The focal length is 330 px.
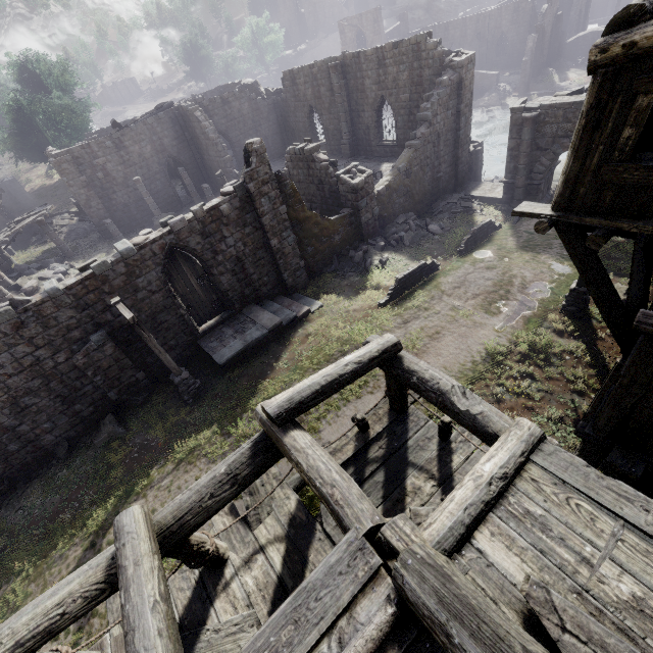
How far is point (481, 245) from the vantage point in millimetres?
16938

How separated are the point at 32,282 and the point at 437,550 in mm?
25932

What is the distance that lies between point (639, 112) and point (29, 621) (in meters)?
10.7

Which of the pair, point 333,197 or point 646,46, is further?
point 333,197

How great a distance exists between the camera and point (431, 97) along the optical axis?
1905cm

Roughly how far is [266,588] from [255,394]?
7220 millimetres

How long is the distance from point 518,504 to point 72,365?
13.7 m

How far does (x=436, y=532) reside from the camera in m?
3.10

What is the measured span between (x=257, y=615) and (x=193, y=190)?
96.0 feet

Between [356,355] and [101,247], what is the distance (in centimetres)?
2755

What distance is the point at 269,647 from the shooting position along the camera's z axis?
105 inches

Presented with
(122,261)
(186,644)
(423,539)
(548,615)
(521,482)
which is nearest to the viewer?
(548,615)

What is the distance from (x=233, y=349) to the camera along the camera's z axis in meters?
13.5

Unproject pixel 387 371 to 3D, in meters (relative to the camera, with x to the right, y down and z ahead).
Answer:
(1.08, 0.81, 5.81)

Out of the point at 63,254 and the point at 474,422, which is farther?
the point at 63,254

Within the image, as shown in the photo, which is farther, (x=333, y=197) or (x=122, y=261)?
(x=333, y=197)

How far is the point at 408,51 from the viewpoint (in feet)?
67.0

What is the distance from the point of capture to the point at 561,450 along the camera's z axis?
12.6ft

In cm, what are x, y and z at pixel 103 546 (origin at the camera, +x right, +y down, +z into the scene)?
(-628, 619, 920)

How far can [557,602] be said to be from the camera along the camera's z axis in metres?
2.55

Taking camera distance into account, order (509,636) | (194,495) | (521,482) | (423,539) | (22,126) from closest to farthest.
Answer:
(509,636), (423,539), (521,482), (194,495), (22,126)

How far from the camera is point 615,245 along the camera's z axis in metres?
15.9

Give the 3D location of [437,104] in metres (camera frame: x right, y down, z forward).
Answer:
(6.42, -12.87, 18.94)
